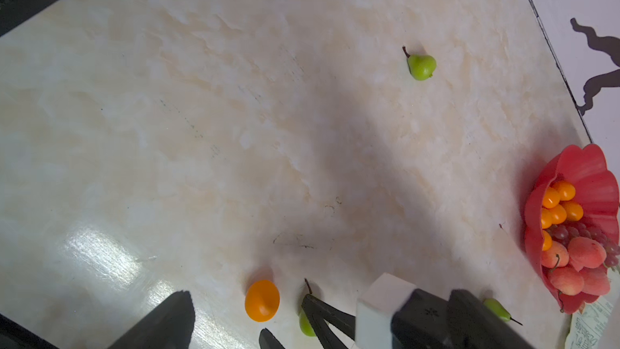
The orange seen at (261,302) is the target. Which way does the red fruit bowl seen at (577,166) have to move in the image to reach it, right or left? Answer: Left
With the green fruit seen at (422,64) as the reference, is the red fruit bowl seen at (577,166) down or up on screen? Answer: Down
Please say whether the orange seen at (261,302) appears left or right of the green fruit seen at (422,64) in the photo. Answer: Left
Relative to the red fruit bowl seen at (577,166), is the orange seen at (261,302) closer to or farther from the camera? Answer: Closer
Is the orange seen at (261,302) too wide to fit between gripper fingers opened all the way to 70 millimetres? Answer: Nope
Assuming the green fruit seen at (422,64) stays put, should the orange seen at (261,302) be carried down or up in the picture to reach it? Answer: Up
